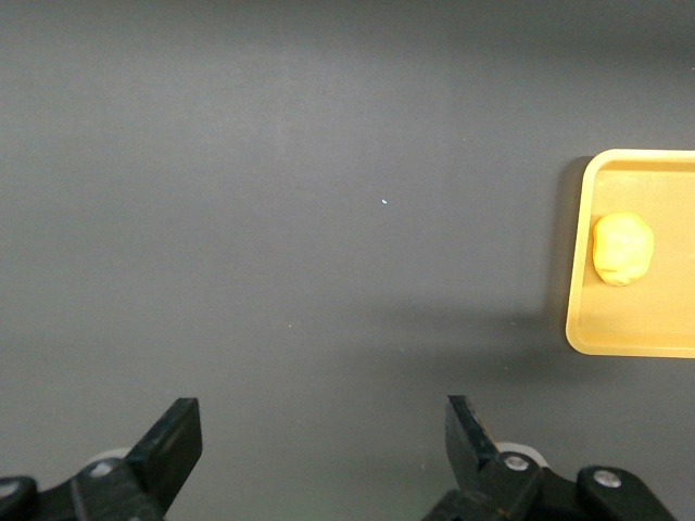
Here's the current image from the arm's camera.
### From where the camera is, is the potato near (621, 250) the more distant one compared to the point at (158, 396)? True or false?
false

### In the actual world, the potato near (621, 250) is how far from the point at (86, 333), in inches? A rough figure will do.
28in

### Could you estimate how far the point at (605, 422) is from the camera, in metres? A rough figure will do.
0.59m

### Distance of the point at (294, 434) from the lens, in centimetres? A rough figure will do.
61cm

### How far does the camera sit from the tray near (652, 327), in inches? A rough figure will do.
22in

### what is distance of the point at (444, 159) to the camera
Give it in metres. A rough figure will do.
0.54m

